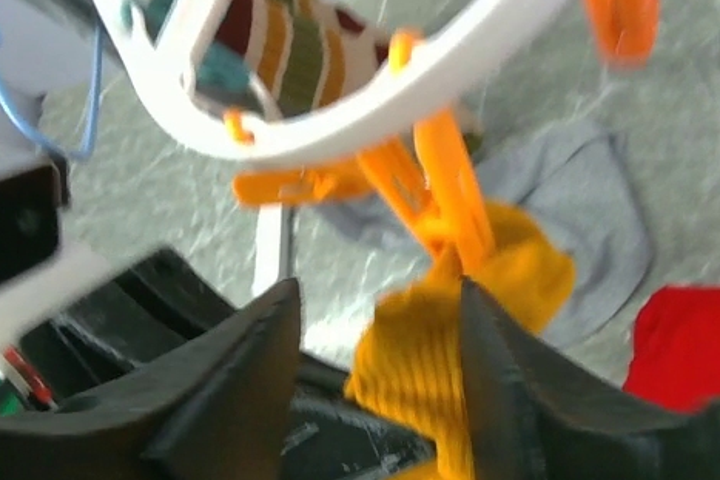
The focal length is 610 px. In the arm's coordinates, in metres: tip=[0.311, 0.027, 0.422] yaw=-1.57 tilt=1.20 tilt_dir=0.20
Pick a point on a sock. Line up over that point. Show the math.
Sock: pixel (406, 377)
Going straight down, the gripper lands at: (422, 304)
Error right in the image: about -0.007 m
Error up in the image: about -0.020 m
Image right, in the arm's axes = (cos(yaw), sin(yaw)) = (cos(-1.57), sin(-1.57)) = (0.001, -1.000)
Image up, in the arm's axes = (-sin(yaw), cos(yaw)) = (1.000, 0.001)
Move = error right * image right + error up * image up = -0.007 * (0.001, -1.000) + (-0.020) * (1.000, 0.001) = (-0.020, 0.007) m
Target = tip + move = (0.311, 0.027) + (-0.020, 0.007) = (0.291, 0.034) m
Length of the move = sqrt((-0.020)^2 + 0.007^2) = 0.021 m
Already lined up (within 0.02 m)? 0.021 >= 0.02, so no
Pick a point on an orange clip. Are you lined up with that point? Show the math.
Orange clip: pixel (443, 210)
Going straight down, the gripper lands at: (422, 304)
Error right in the image: about 0.011 m
Error up in the image: about 0.024 m
Image right, in the arm's axes = (cos(yaw), sin(yaw)) = (cos(-1.57), sin(-1.57)) = (0.001, -1.000)
Image up, in the arm's axes = (-sin(yaw), cos(yaw)) = (1.000, 0.001)
Move = error right * image right + error up * image up = 0.011 * (0.001, -1.000) + 0.024 * (1.000, 0.001) = (0.024, -0.011) m
Target = tip + move = (0.311, 0.027) + (0.024, -0.011) = (0.335, 0.016) m
Length of the move = sqrt(0.024^2 + (-0.011)^2) = 0.026 m
Lined up (within 0.02 m)? 0.026 >= 0.02, so no
